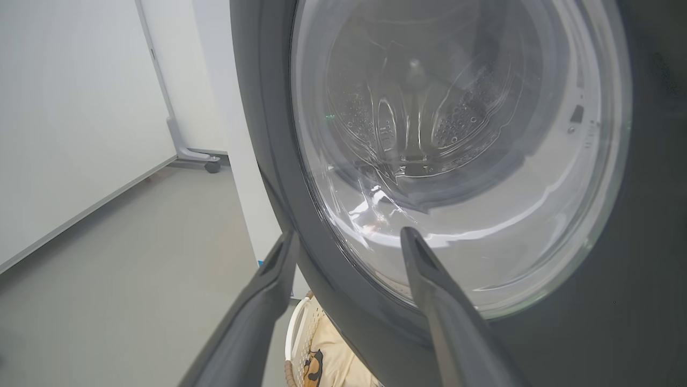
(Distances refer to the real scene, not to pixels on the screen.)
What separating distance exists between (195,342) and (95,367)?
7.23 inches

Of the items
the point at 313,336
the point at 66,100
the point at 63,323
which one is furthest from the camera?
the point at 66,100

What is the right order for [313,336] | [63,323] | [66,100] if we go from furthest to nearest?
[66,100] → [63,323] → [313,336]

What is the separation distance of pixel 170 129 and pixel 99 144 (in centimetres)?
30.7

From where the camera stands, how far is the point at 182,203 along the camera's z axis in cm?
94.8

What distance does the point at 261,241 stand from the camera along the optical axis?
52.1cm

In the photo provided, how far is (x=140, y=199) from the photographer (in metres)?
0.964

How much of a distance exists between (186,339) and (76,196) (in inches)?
24.45

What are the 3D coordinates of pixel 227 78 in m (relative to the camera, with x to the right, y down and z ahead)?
(-0.156, -0.171, 0.353)

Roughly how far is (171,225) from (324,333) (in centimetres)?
66.2

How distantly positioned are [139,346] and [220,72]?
0.555 metres

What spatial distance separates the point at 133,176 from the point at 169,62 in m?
0.448

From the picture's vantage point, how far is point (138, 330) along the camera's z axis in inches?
21.70

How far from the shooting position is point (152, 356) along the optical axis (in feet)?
1.668

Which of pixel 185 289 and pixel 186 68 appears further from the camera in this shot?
pixel 186 68

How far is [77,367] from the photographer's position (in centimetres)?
47.8

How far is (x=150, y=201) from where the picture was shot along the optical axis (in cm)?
95.4

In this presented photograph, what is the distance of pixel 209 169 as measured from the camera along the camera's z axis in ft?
3.772

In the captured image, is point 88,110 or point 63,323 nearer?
point 63,323

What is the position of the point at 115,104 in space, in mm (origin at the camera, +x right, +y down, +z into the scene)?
(-759, -338, 849)

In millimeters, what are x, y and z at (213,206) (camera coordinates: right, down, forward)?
(-465, 3, 942)

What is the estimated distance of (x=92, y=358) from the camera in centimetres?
49.4

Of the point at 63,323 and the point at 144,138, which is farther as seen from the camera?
the point at 144,138
